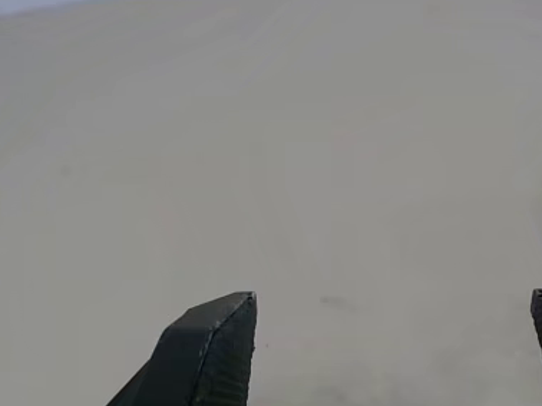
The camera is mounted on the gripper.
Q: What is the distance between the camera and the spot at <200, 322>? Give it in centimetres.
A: Estimated at 8.2 cm.
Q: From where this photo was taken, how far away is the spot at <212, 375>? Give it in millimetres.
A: The depth is 74 mm.
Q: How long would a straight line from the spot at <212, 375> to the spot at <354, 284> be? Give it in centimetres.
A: Somewhere around 14.4 cm.
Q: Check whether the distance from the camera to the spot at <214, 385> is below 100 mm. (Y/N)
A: Y.
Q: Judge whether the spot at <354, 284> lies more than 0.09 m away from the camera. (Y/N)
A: Y.
